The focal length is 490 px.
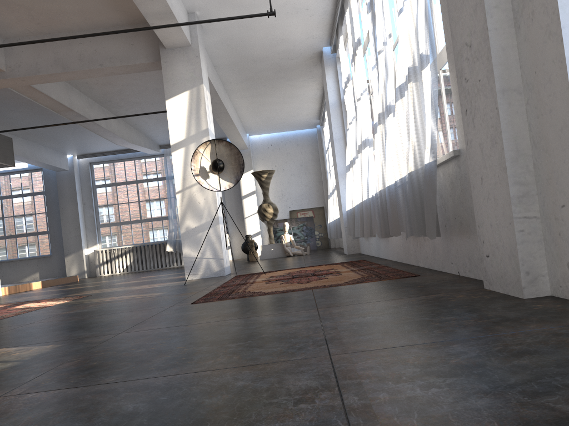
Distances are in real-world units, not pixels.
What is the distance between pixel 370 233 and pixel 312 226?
31.0 ft

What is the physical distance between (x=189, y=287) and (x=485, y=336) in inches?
176

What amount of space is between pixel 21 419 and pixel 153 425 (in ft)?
1.49

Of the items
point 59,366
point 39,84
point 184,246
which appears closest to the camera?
point 59,366

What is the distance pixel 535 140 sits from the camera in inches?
88.2

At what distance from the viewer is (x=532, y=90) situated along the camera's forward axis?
222 cm

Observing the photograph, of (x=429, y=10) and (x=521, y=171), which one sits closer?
(x=521, y=171)

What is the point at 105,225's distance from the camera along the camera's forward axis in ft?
52.8

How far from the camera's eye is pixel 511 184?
2.28 m

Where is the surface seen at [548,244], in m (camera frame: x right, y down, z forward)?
(1.10, 0.10, 2.23)

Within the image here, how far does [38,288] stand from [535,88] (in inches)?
464

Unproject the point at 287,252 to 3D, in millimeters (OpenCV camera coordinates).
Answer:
(-471, 740, 12571)

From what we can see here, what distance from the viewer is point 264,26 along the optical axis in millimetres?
8149

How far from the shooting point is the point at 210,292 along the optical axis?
181 inches

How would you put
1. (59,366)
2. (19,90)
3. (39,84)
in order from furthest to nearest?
(19,90), (39,84), (59,366)

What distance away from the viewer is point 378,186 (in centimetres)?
528

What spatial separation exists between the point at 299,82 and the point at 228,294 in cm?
803

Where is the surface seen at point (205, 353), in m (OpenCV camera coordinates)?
(-0.39, 0.51, 1.92)

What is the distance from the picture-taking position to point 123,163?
16.2 metres

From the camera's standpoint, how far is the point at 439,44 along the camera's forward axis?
3736 mm

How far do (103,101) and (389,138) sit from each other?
8332 millimetres

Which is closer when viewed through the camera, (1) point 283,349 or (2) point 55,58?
(1) point 283,349

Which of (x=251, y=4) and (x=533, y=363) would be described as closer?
(x=533, y=363)
